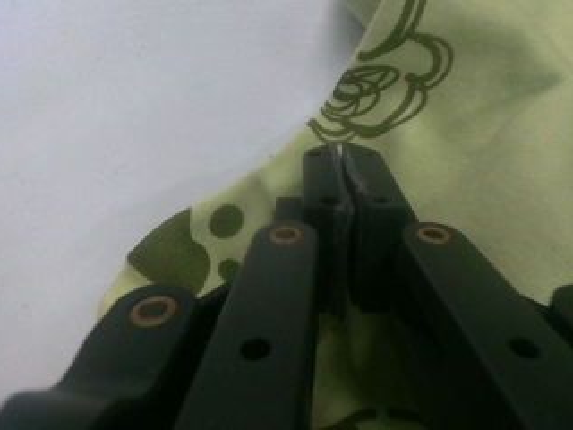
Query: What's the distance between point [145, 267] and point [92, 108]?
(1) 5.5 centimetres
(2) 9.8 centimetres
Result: (1)
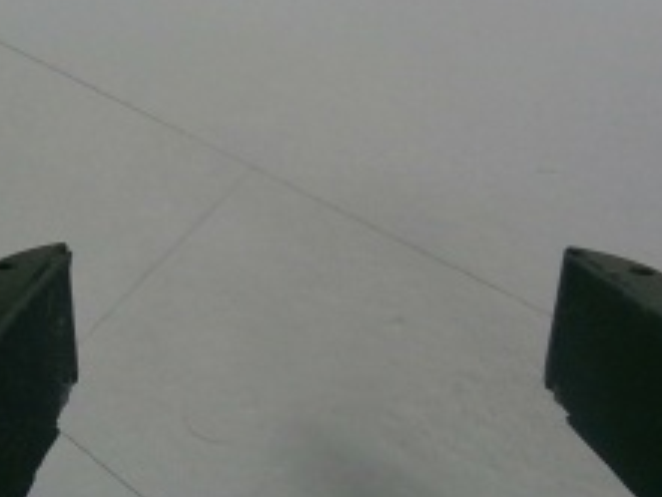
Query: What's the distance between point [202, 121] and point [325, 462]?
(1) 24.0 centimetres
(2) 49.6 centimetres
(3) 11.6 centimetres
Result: (3)
